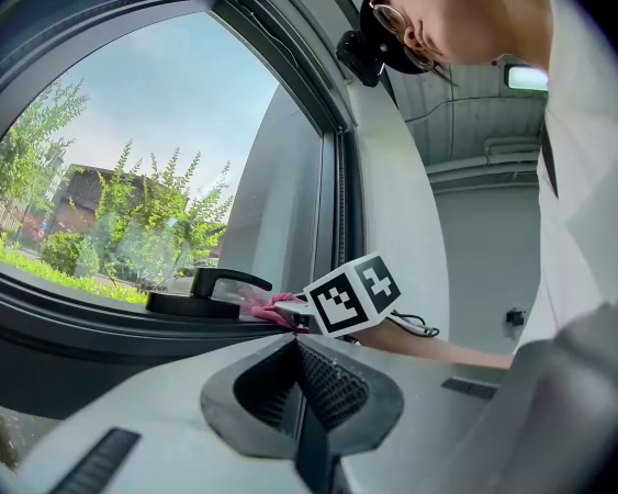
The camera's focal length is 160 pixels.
How far from the handle near (200, 292) is the point at (316, 272)? Use metres. Digits only.

0.338

So how far away from us is the handle near (200, 292) in this picture? Use metres. Digits only.

0.166

how far away is the point at (404, 202) from the camera in this shot
Use metres. Digits only.

0.476

Tell me the distance from the viewpoint to the point at (312, 294). Use metres. Digits only.

0.180

Work out how far the point at (205, 105) is from the camera's viewpoint. Use metres. Digits only.

0.291

Estimate how far from the lens the point at (181, 130) is. Use metres. Digits only.

0.251

